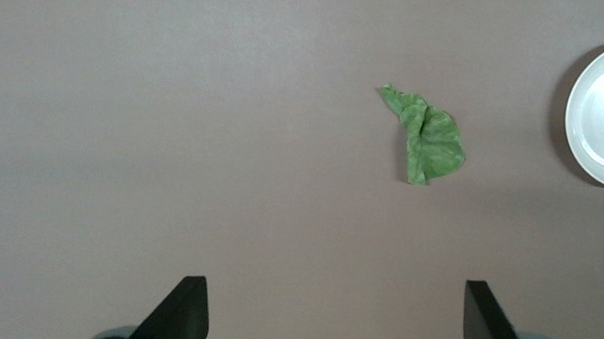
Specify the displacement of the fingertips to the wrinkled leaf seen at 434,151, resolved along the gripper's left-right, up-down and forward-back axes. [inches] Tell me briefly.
It's 4.1 inches to the right, 0.2 inches up and 16.8 inches forward.
